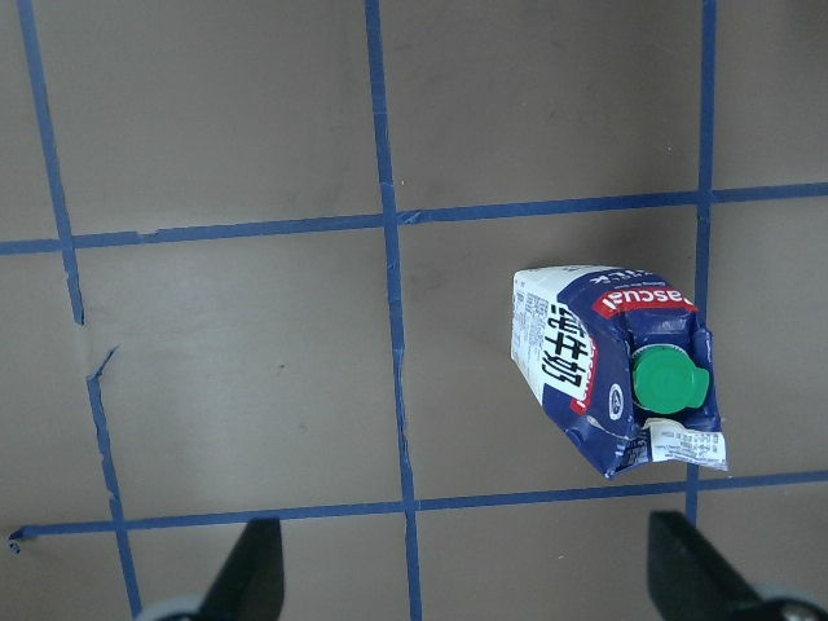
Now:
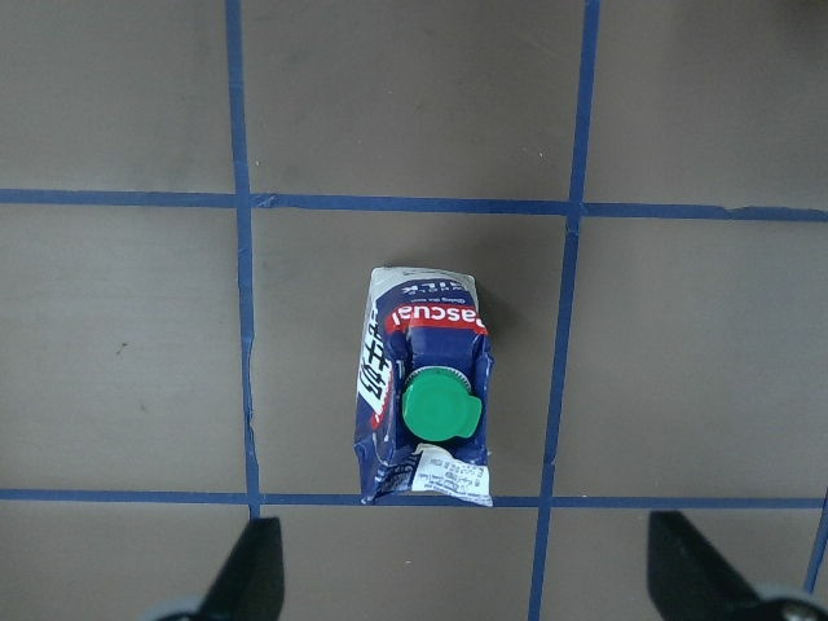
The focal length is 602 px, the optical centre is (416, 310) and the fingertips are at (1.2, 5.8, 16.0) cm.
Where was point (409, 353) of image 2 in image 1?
[630, 334]
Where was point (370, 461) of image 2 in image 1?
[594, 441]
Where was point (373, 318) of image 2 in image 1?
[555, 313]
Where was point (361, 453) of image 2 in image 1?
[577, 436]
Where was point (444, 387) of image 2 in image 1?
[672, 361]
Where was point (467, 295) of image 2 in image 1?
[662, 278]
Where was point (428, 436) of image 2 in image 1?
[661, 409]
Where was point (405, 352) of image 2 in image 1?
[627, 333]
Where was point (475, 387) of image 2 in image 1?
[697, 360]
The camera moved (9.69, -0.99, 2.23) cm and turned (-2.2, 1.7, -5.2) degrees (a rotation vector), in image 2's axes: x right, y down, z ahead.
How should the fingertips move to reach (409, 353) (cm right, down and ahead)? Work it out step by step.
Match in image 1: (630, 334)
Lens distortion: small
Without the rotation = (630, 334) rotated by (2.2, -1.7, 5.2) degrees = (608, 329)
Parallax in x = 608 − 409 = 199 px
Pixels from centre = 608 − 416 = 192 px
Depth = (focal length × move right − pixels from centre × move ahead) ÷ parallax = (602 × 9.69 − 192 × 2.23) ÷ 199 = (5833.38 − 428.16) ÷ 199 = 5405.22 ÷ 199 = 27.2 cm
Right of the camera = (x − centre x) × depth ÷ focal length = (409 − 416) × 27.2 ÷ 602 = -0.3 cm
Down from the camera = (y − centre y) × depth ÷ focal length = (353 − 310) × 27.2 ÷ 602 = 1.9 cm
Offset = (right, down, depth) − fingertips = (-0.3, 1.9, 27.2) − (1.2, 5.8, 16.0) = (-1.5, -3.9, 11.2) cm
Between the fingers? no
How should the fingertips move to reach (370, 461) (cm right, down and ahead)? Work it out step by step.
Match in image 1: (594, 441)
Lens distortion: small
Without the rotation = (594, 441) rotated by (2.2, -1.7, 5.2) degrees = (562, 431)
Parallax in x = 562 − 370 = 192 px
Pixels from centre = 562 − 416 = 146 px
Depth = (focal length × move right − pixels from centre × move ahead) ÷ parallax = (602 × 9.69 − 146 × 2.23) ÷ 192 = (5833.38 − 325.58) ÷ 192 = 5507.8 ÷ 192 = 28.7 cm
Right of the camera = (x − centre x) × depth ÷ focal length = (370 − 416) × 28.7 ÷ 602 = -2.2 cm
Down from the camera = (y − centre y) × depth ÷ focal length = (461 − 310) × 28.7 ÷ 602 = 7.2 cm
Offset = (right, down, depth) − fingertips = (-2.2, 7.2, 28.7) − (1.2, 5.8, 16.0) = (-3.4, 1.4, 12.7) cm
Between the fingers? no
